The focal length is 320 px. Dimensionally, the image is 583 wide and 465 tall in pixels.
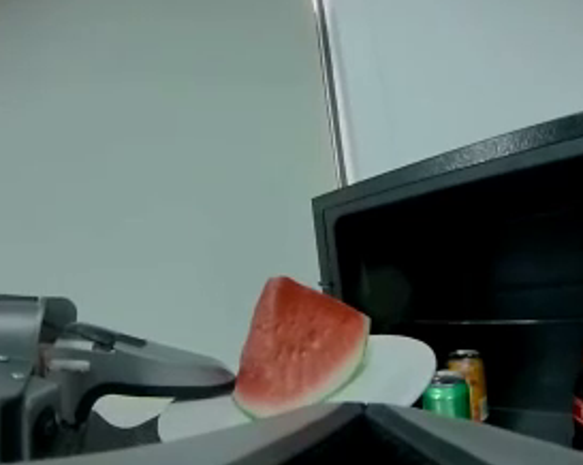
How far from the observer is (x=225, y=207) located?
39.32 inches

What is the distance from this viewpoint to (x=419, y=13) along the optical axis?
0.833 metres

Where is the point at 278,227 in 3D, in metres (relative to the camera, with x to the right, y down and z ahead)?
(-0.039, -0.016, 0.986)

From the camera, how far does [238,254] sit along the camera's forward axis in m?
0.983

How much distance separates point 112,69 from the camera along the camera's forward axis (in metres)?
1.053

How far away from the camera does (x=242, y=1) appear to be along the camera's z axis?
1077mm

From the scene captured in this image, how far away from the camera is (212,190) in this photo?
100.6cm

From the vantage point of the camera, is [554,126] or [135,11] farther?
[135,11]

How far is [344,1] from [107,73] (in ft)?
2.745

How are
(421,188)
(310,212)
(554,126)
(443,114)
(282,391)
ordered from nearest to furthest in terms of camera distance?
(282,391)
(554,126)
(421,188)
(443,114)
(310,212)

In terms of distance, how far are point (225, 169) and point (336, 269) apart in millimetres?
726

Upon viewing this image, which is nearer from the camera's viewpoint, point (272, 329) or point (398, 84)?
point (272, 329)

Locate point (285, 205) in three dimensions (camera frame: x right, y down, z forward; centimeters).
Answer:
(-2.1, -8.1, 99.2)

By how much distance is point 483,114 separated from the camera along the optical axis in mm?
763

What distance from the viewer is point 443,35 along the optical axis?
818 mm

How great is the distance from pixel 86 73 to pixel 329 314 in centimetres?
131.9

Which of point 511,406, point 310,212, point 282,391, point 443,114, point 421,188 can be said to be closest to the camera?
point 282,391

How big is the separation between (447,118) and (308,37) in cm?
59.2

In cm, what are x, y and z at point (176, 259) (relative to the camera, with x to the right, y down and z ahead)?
(-35.2, 8.0, 98.8)

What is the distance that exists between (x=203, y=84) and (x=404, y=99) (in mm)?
658

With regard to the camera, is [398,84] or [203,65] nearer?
[398,84]

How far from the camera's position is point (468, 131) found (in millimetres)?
782

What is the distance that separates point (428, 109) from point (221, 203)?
66.4 cm
